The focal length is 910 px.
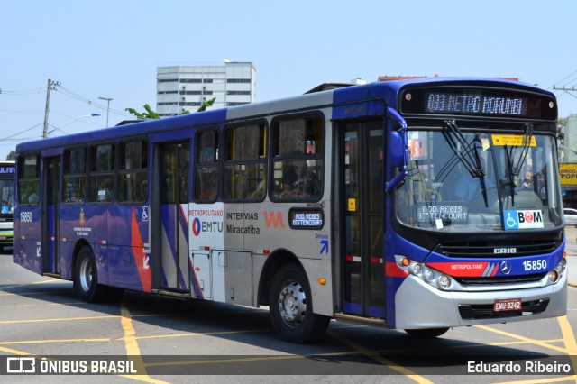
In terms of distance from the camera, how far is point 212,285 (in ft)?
42.4

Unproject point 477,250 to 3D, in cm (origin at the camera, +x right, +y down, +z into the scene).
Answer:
(198, 61, 952)

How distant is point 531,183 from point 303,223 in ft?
8.97

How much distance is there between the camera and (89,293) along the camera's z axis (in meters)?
16.6

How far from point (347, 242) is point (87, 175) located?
7718mm

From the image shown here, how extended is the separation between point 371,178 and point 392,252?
963mm

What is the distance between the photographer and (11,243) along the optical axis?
3478cm

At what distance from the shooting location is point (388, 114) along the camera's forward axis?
9.70m

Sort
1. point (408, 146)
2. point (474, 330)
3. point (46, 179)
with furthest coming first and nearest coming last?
1. point (46, 179)
2. point (474, 330)
3. point (408, 146)

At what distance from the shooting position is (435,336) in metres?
12.0

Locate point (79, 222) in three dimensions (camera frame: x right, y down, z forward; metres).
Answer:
(-3.91, 0.57, 17.00)

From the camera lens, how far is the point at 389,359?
10078 mm

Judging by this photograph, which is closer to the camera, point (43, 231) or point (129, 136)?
point (129, 136)

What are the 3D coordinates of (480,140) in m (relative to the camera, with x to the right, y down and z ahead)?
(2.08, -0.56, 9.86)

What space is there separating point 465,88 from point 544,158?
1.26m

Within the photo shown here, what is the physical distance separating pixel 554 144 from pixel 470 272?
2119mm

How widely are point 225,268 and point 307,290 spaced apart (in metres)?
2.03

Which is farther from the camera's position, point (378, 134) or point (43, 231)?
point (43, 231)

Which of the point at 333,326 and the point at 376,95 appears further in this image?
the point at 333,326

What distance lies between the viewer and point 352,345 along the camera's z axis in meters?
11.2

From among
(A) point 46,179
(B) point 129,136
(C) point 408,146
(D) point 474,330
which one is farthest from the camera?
(A) point 46,179

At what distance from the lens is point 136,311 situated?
601 inches

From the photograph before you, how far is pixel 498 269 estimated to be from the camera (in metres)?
9.54
